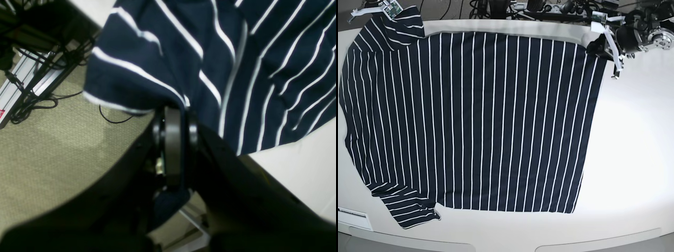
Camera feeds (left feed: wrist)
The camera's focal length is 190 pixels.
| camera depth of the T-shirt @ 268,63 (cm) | 17.4 |
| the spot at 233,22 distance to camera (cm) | 14.7 |
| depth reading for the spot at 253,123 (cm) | 18.5 |
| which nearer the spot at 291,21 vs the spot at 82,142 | spot at 291,21 |
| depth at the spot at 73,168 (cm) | 91.5 |
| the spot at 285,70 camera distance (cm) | 17.9 |
